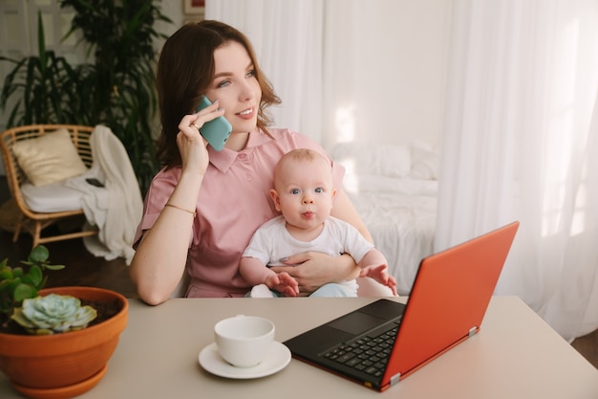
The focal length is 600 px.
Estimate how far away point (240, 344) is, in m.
0.890
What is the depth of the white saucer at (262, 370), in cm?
91.1
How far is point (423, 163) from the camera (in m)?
4.312
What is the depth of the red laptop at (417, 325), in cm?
93.9
